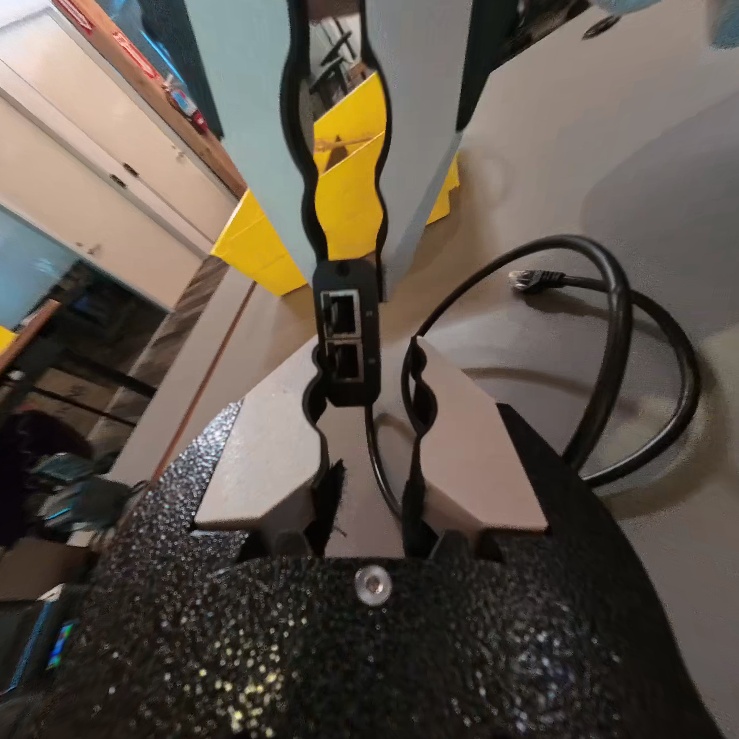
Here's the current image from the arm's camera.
Subtracting the depth of the spot at pixel 660,710 from that of the switch at 348,331 gives 6.8 cm.
Relative to the camera, the spot at pixel 357,441 sits at a depth of 23.9 cm.
Between the yellow bin at 264,248 and the grey table at 639,160, the lens is nearest to the grey table.
In this image, the depth of the spot at pixel 554,153 is roughly 28.3 cm.
Of the spot at pixel 592,173 and the spot at pixel 92,31, the camera is farther from the spot at pixel 92,31.
Depth comparison of the spot at pixel 49,538 and the spot at pixel 432,418: the farther is the spot at pixel 49,538.
The switch at 348,331 and the grey table at 639,160 sit about 27.4 cm from each other.
The segment joining the yellow bin at 264,248 and the spot at pixel 660,710 has a length of 42.2 cm.
